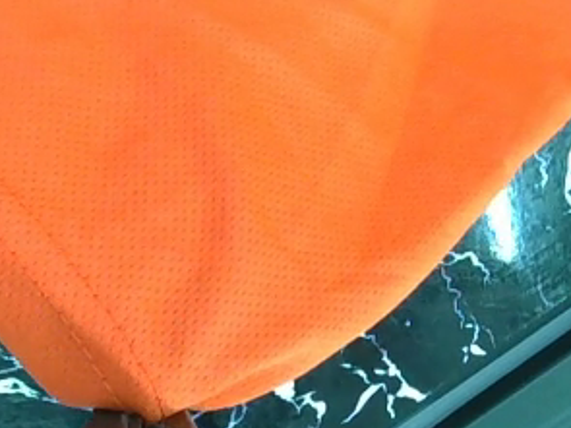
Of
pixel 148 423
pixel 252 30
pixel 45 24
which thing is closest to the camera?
pixel 148 423

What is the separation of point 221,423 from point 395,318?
81mm

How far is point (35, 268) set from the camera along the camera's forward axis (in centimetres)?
13.0

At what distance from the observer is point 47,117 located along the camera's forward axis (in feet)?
0.488

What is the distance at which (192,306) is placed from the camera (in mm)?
142

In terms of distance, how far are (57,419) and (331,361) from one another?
0.112 m

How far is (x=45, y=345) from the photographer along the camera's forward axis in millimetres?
132

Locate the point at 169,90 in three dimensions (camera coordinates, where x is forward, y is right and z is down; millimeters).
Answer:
(166, -25, -27)

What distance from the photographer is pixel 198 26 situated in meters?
0.177

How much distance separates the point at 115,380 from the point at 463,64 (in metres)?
0.137

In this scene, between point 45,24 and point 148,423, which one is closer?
point 148,423

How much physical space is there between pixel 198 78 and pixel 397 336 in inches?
6.97

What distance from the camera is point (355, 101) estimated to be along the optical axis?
198mm

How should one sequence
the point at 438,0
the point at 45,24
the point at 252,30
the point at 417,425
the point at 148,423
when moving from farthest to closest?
the point at 417,425 > the point at 438,0 > the point at 252,30 > the point at 45,24 > the point at 148,423

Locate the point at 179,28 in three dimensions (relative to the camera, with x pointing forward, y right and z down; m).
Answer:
(0.174, -0.024, -0.042)

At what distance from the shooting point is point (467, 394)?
1.205ft

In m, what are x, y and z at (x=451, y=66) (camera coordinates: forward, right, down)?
(0.217, 0.043, -0.039)

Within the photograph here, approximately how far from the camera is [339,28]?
199 mm

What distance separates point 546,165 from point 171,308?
0.207 meters

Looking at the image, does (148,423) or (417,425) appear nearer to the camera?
(148,423)

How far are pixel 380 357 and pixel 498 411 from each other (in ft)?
0.338

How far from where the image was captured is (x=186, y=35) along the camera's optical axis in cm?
17.4
